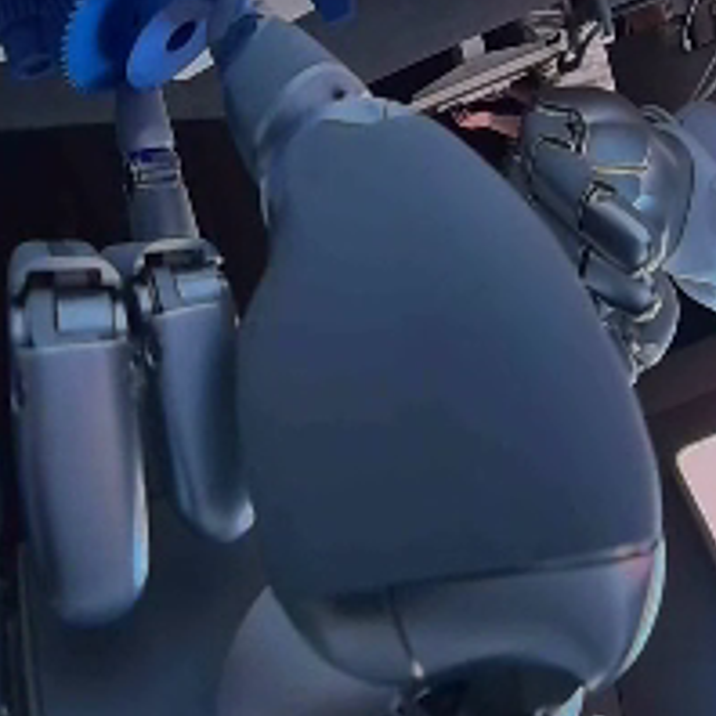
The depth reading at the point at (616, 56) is 127 centimetres.
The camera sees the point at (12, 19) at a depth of 9 centimetres.
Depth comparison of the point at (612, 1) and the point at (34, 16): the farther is the point at (612, 1).
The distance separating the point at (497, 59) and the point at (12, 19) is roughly 155 centimetres.
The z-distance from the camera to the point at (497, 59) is 139 centimetres.
